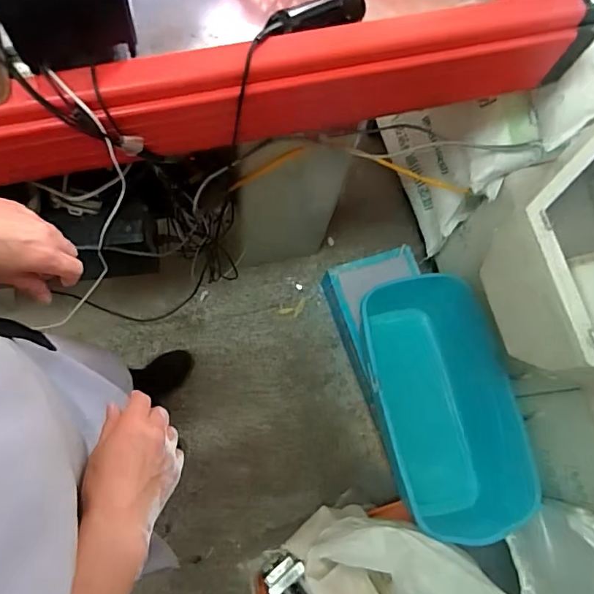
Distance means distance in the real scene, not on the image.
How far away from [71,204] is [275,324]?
26.33 inches

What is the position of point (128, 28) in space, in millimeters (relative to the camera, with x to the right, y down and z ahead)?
(-181, -288, 517)

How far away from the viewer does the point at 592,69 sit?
0.785m

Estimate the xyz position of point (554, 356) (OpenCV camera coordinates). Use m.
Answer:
(0.343, 0.079, 0.684)

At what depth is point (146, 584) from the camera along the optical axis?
3.722ft

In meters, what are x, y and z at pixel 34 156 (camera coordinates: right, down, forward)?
(-0.327, -0.174, 0.590)

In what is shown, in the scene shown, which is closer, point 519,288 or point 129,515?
point 129,515

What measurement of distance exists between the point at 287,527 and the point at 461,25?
42.97 inches

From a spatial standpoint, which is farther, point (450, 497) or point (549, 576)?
point (450, 497)

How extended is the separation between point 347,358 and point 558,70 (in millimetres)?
813

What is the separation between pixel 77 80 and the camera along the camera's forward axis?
53.8 cm

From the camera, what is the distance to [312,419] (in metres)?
1.282

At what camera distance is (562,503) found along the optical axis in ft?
3.101

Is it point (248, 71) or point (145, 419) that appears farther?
point (248, 71)

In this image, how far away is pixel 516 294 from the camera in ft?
2.479

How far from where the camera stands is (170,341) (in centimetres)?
130.7

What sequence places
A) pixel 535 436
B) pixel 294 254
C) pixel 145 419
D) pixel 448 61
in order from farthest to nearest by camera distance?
pixel 294 254
pixel 535 436
pixel 448 61
pixel 145 419

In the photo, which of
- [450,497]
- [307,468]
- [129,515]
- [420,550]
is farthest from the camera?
[307,468]

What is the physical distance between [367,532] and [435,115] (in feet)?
2.937

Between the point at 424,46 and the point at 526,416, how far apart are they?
750 mm

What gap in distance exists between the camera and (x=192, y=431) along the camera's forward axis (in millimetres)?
1250

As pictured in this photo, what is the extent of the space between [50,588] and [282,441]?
107.4 centimetres

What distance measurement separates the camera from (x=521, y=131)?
3.023 ft
